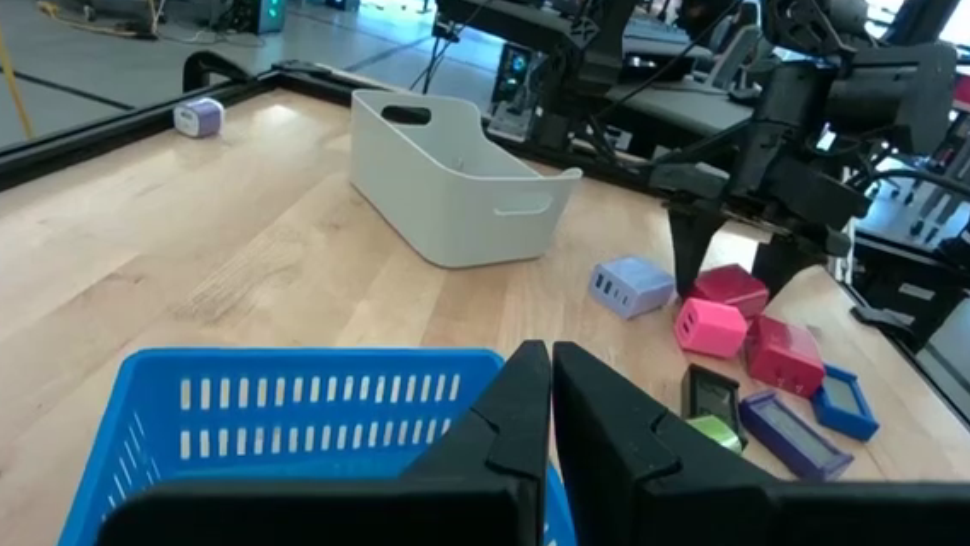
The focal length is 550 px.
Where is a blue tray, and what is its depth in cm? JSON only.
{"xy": [319, 413], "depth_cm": 24.6}
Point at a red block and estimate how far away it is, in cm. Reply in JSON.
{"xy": [725, 285], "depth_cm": 45.9}
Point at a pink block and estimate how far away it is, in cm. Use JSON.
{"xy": [710, 325], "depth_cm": 40.8}
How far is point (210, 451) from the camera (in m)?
0.235
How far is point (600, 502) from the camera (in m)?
0.074
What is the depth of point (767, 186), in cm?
43.5
